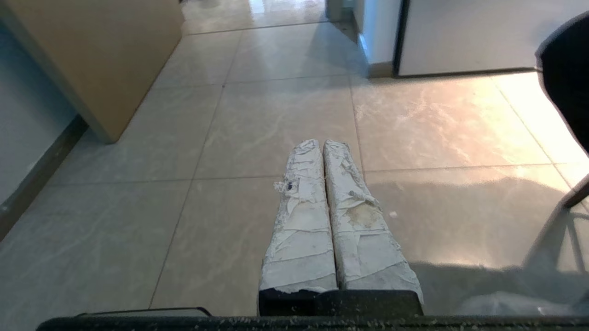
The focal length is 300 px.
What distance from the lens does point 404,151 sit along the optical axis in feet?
3.47

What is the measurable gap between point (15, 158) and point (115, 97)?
16.25 inches

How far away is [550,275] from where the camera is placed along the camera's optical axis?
2.406 feet

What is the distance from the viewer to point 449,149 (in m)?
1.04

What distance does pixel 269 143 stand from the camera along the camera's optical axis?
1.16 m

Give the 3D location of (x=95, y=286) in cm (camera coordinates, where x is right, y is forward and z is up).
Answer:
(-56.7, 84.0, -34.7)

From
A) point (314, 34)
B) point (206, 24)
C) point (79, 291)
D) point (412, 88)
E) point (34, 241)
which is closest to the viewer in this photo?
point (79, 291)

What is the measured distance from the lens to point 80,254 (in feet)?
3.00

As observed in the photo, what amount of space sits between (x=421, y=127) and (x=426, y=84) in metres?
0.29

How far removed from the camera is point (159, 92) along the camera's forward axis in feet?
4.89

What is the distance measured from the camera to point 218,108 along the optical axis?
1.35 m

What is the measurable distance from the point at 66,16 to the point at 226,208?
0.88 meters

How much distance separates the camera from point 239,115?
1297 mm

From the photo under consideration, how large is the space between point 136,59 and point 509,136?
1.62 meters

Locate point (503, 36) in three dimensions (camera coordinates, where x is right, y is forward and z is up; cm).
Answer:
(84.7, 118.2, 52.1)

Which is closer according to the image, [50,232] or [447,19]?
[50,232]

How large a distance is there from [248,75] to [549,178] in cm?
128.9

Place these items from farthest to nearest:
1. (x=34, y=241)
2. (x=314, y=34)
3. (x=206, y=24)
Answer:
1. (x=206, y=24)
2. (x=314, y=34)
3. (x=34, y=241)

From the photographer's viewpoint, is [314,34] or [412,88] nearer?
[412,88]

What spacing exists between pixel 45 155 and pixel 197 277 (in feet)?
2.81

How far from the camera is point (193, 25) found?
6.655ft

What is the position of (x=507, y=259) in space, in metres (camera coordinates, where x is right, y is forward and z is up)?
(0.561, 0.769, -0.248)

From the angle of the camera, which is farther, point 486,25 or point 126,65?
point 126,65
